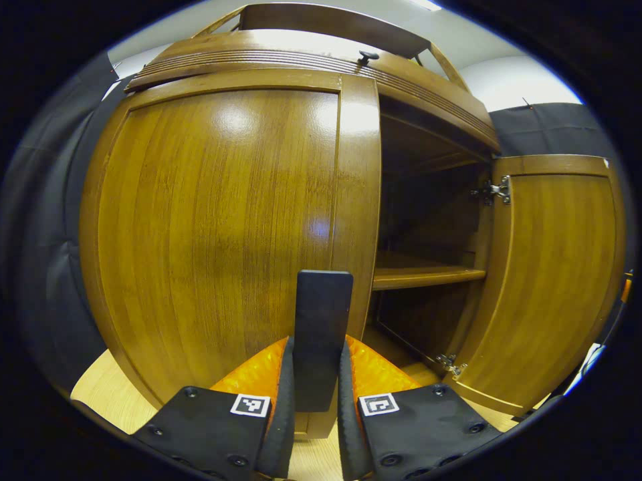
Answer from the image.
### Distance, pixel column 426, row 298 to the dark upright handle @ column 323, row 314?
39.6cm

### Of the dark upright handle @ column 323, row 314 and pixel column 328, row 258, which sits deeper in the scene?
pixel column 328, row 258

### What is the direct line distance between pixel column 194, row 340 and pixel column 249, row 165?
17.9cm

